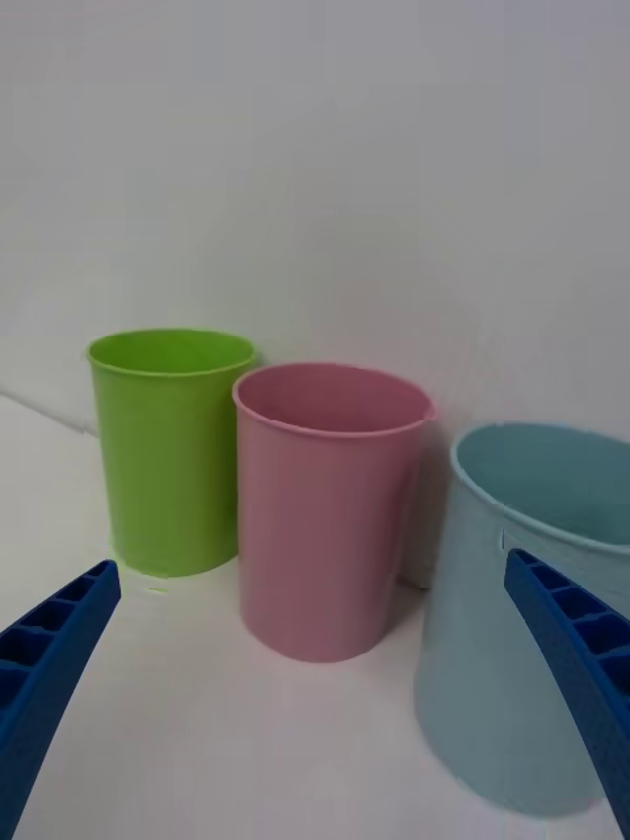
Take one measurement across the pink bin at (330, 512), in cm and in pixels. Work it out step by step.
Actual size ~ 26.5 cm
Opposite edges: (338, 365), (346, 659)
Size in the image = sqrt((346 - 338)**2 + (659 - 365)**2) = 294 px
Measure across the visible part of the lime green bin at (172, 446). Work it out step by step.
Actual size ~ 26.8 cm
Opposite edges: (169, 329), (203, 573)
Size in the image = sqrt((203 - 169)**2 + (573 - 329)**2) = 246 px
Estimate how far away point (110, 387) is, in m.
0.457
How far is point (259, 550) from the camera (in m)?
0.423
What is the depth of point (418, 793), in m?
0.349
